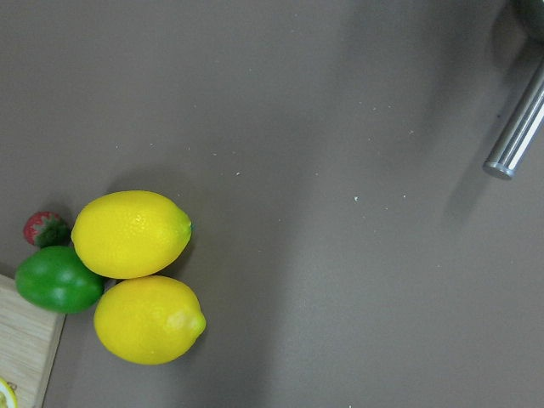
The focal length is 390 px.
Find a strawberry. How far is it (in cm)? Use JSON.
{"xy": [46, 229], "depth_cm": 32.1}
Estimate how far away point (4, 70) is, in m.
0.341
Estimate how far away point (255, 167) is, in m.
0.320
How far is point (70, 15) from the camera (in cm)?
32.8
